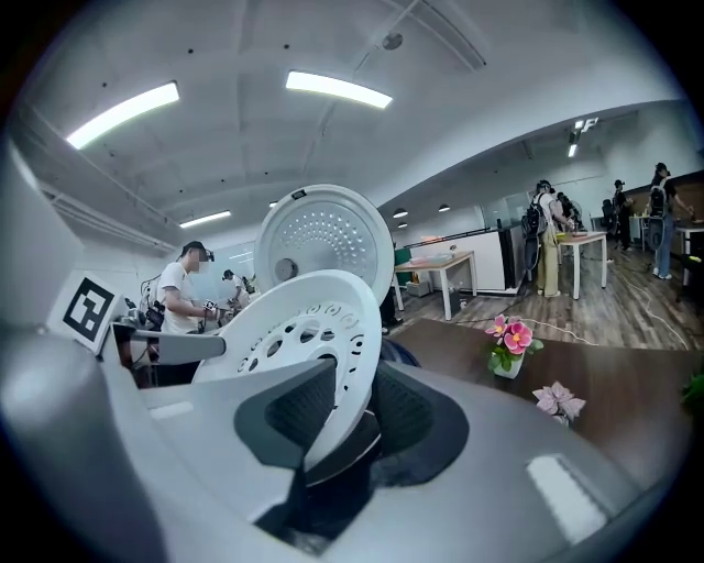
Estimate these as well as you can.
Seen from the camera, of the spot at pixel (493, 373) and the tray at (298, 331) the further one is the spot at pixel (493, 373).
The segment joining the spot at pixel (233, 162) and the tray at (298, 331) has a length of 428.3 centimeters.
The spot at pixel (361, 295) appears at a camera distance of 12.5 centimeters.
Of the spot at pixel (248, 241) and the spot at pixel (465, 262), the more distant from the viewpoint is the spot at pixel (248, 241).
